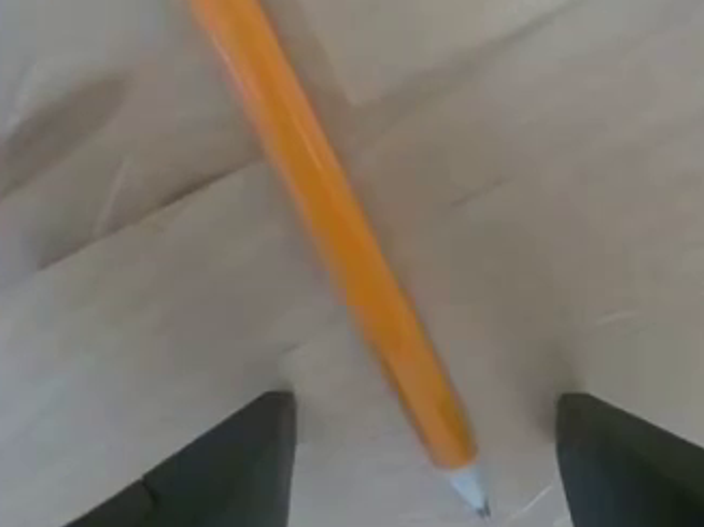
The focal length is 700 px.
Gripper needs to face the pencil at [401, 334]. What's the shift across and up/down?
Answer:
Correction is 0.3 cm left and 1.8 cm up.
